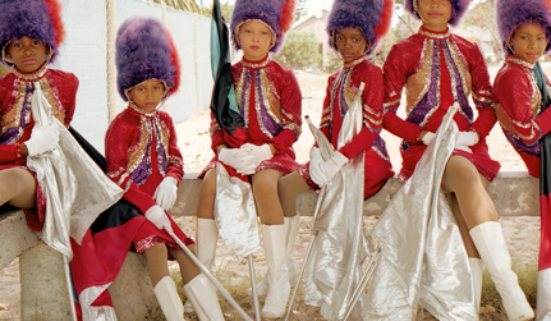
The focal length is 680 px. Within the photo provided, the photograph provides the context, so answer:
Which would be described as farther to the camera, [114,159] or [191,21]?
[191,21]

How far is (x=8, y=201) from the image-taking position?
10.2ft

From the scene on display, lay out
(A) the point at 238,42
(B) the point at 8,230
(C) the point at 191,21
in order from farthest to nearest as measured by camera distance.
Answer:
(C) the point at 191,21
(A) the point at 238,42
(B) the point at 8,230

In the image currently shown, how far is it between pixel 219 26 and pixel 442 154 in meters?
1.30

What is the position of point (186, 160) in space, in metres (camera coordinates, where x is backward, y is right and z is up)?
(-8.06, -1.04, 0.00)

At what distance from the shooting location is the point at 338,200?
3338 millimetres

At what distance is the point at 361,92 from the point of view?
10.8 feet

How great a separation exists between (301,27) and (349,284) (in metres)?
35.4

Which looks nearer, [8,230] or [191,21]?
[8,230]

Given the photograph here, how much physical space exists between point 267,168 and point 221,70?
1.79ft

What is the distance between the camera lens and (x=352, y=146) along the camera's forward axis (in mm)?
3258

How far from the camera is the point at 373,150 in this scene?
11.3 ft

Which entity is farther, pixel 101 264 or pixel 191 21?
pixel 191 21

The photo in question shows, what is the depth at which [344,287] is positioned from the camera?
326 cm

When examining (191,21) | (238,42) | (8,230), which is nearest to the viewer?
(8,230)

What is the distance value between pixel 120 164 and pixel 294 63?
85.7 feet

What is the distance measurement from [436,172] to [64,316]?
1956 mm

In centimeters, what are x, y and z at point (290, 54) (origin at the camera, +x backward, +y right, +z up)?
(-2880, 67, 452)

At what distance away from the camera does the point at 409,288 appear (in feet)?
9.70

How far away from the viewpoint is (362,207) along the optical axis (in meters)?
3.32

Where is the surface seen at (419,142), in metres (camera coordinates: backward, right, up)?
(-3.36, 0.72, 0.09)

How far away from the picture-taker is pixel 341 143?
3.28m

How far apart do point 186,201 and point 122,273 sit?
487 mm
